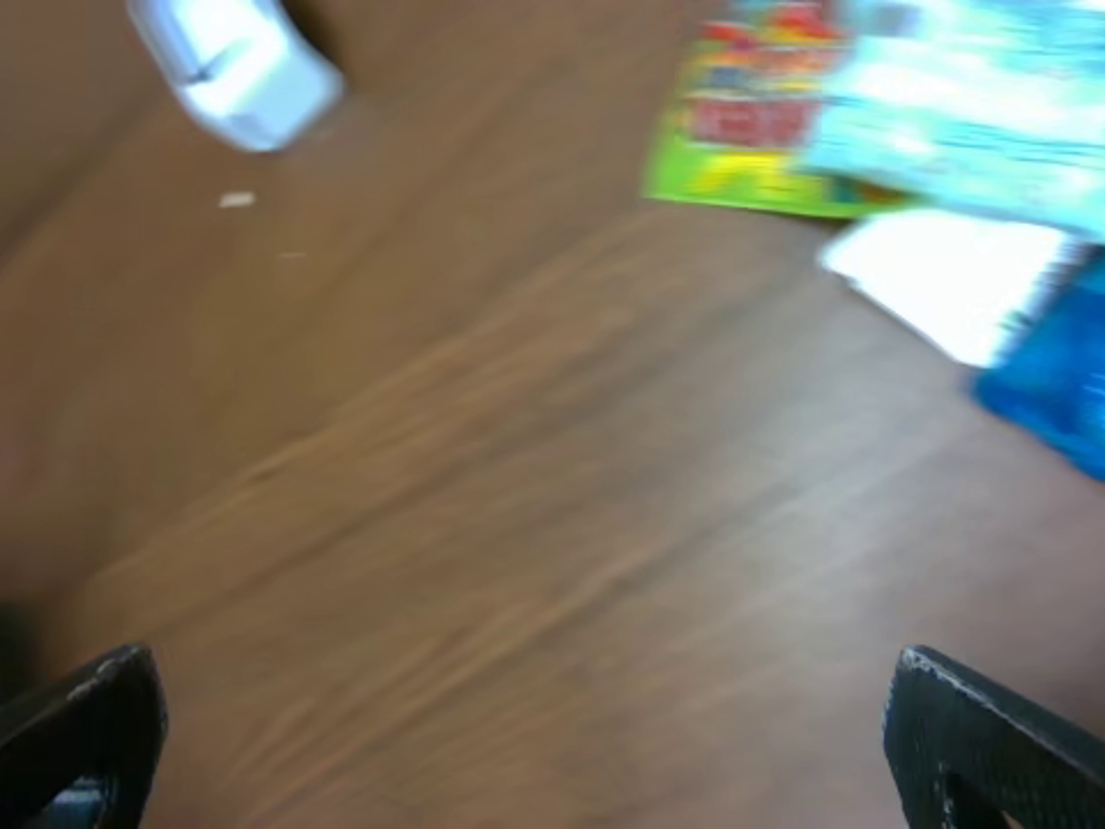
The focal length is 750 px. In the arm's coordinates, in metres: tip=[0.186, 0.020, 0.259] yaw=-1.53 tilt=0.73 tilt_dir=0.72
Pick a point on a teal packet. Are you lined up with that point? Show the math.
Teal packet: at (1011, 104)
Where the gripper would land if lowered vertically: (824, 552)
Gap right in the image ≈ 0.076 m
Gap up in the image ≈ 0.161 m
Image right, in the arm's axes = (cos(yaw), sin(yaw)) = (cos(-1.53), sin(-1.53)) = (0.041, -0.999)
Image up, in the arm's axes = (-sin(yaw), cos(yaw)) = (0.999, 0.041)
Move = gap right · image right + gap up · image up = 0.076 · (0.041, -0.999) + 0.161 · (0.999, 0.041) = (0.164, -0.069) m
Target = tip + move = (0.186, 0.020) + (0.164, -0.069) = (0.350, -0.049) m
Length of the move = √(0.164² + (-0.069)²) = 0.178 m
Lined up (within 0.02 m)? 0.178 ≥ 0.02, so no
